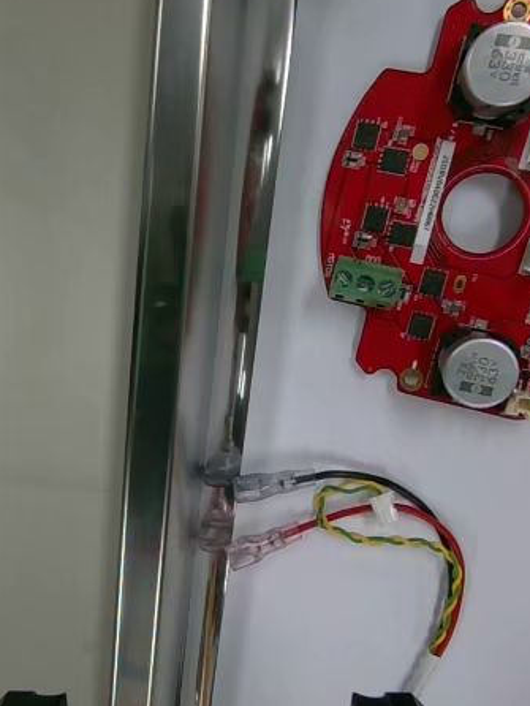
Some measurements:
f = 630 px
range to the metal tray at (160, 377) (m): 0.135
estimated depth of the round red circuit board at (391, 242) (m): 0.155
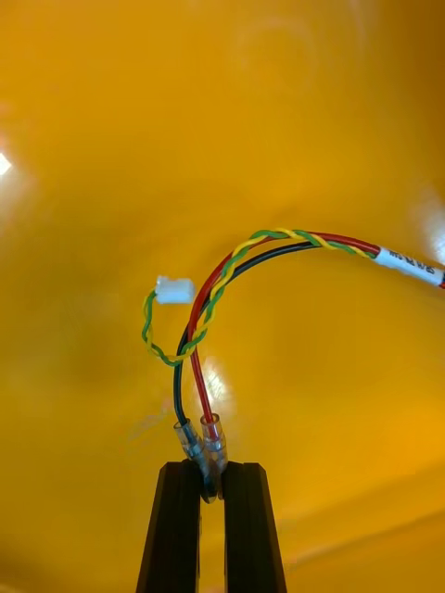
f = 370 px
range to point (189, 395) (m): 0.135
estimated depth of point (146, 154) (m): 0.093
